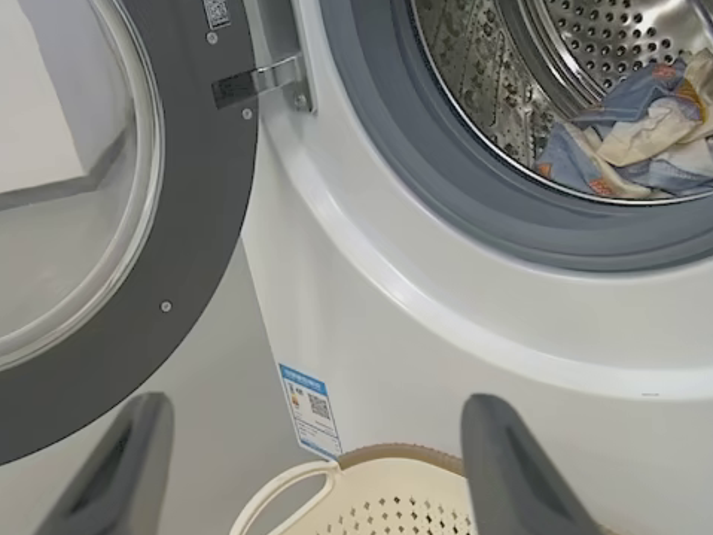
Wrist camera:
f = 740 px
how far past the spot at (353,112) is the spot at (366,435), depth-wise
I need it in m. No need to be exact.
Answer: Roughly 0.16 m
At what distance from the camera does the spot at (15,333) appear, in m? No need to be exact.
Answer: Roughly 0.44 m
I need to know which is nearer the camera, the spot at (413,45) or the spot at (700,412).
Answer: The spot at (700,412)
